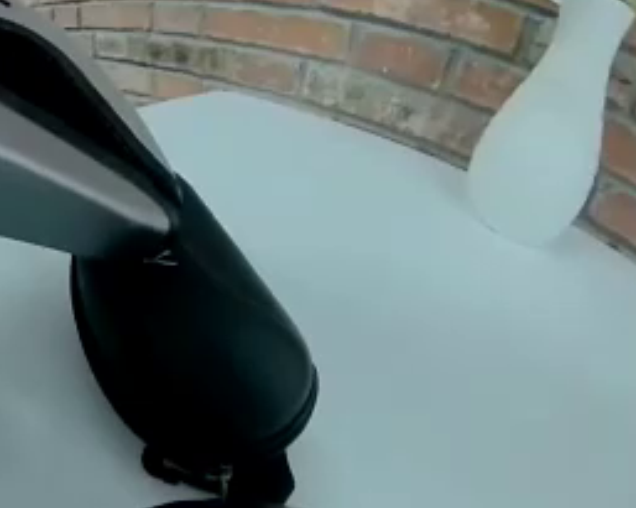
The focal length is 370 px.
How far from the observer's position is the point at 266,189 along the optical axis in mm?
302

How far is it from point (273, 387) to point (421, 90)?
1.389 feet

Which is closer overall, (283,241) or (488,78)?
(283,241)

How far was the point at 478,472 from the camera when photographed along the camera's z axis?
0.466 ft

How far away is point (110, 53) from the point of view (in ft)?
2.112

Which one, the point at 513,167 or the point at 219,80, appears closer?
the point at 513,167

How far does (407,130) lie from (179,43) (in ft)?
1.288

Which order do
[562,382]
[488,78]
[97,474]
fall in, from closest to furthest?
[97,474]
[562,382]
[488,78]

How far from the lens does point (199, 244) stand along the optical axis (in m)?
0.124

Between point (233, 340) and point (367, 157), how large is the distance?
33.2 centimetres

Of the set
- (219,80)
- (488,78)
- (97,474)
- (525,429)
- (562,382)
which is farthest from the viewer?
(219,80)

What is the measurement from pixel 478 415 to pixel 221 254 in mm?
139

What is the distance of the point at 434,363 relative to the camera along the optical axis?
7.40 inches

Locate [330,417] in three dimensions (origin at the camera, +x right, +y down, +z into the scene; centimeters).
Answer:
(0.7, 6.8, 14.9)

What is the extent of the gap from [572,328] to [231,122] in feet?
1.265

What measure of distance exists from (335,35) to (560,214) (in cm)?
33.2

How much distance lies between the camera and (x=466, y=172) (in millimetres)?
449

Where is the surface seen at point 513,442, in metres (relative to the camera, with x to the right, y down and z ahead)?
(0.095, 0.083, 0.158)

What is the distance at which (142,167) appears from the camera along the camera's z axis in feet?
0.377

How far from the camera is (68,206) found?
8.6 centimetres

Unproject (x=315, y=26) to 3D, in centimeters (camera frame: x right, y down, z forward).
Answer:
(0.6, -29.1, 46.2)

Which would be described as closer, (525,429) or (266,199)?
(525,429)

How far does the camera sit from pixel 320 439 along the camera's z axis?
0.455ft
